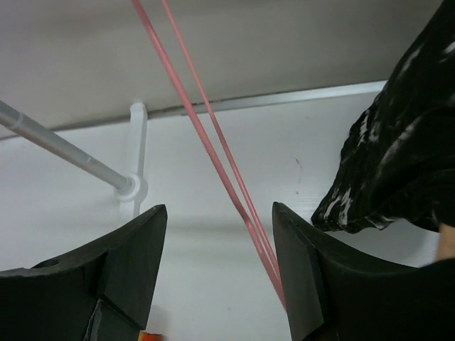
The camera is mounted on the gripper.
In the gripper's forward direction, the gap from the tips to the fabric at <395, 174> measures 48 millimetres.
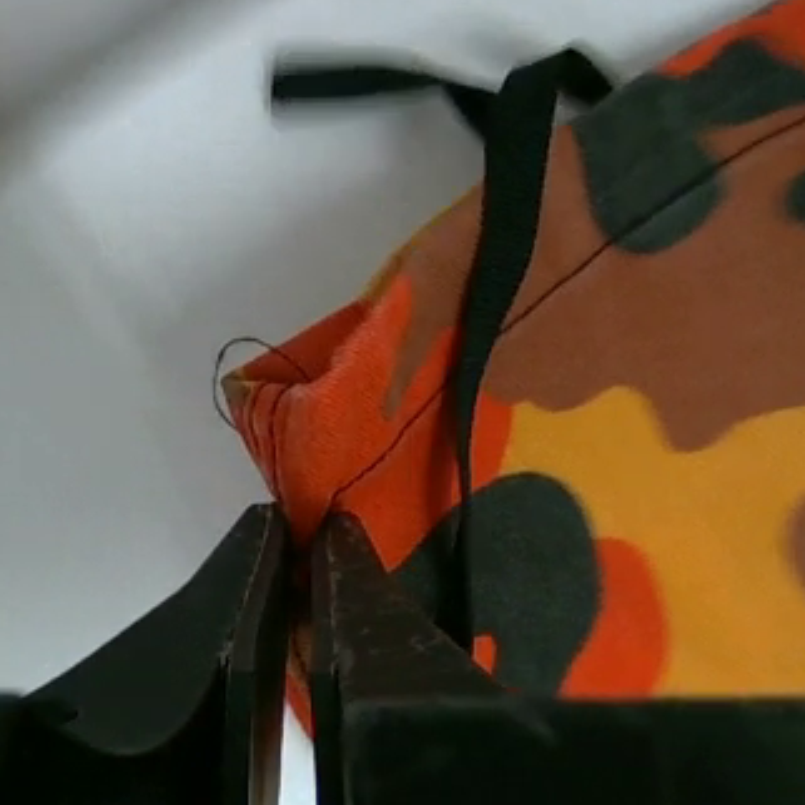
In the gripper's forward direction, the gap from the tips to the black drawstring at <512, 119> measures 70 millimetres.
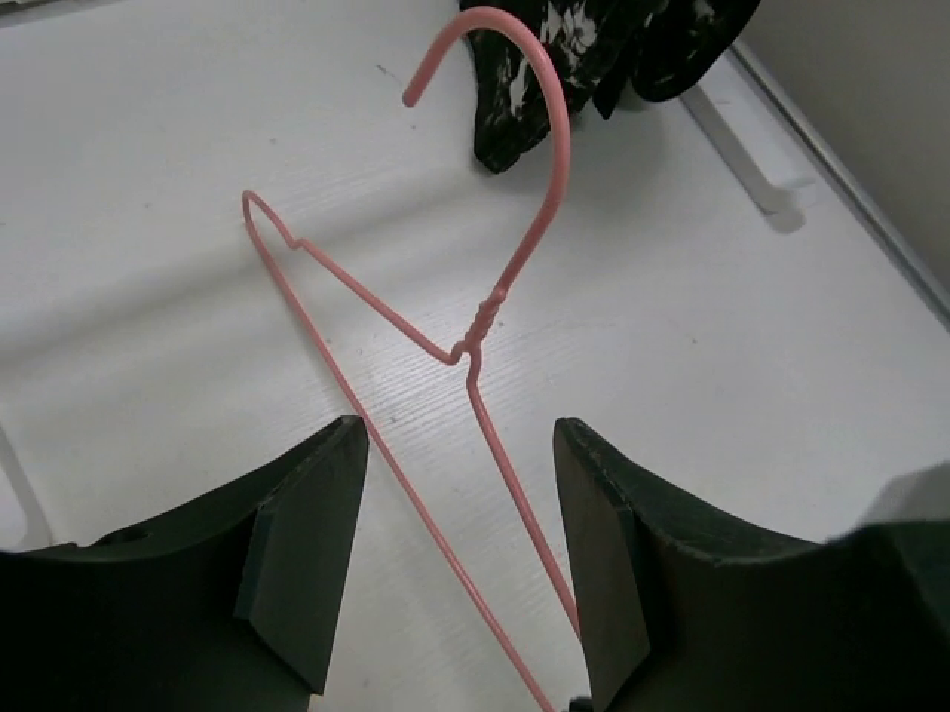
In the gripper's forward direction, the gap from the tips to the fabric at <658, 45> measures 301 millimetres.
